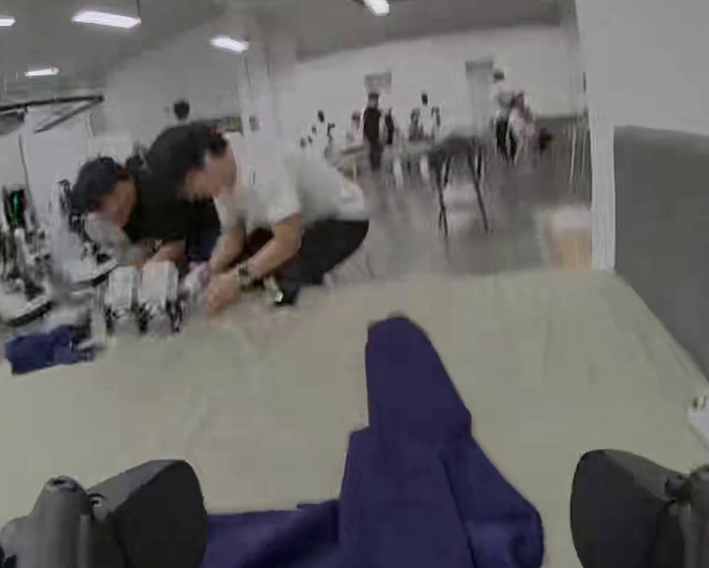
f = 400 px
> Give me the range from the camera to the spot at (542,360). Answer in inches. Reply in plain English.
Close to 28.3 in.
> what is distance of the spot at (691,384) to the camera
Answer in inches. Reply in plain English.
Close to 19.7 in.
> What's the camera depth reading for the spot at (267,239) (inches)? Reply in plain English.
It's 54.0 in away.
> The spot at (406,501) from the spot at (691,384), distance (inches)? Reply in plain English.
Somewhere around 20.5 in.
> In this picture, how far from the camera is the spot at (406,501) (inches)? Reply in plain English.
Estimated at 18.0 in.
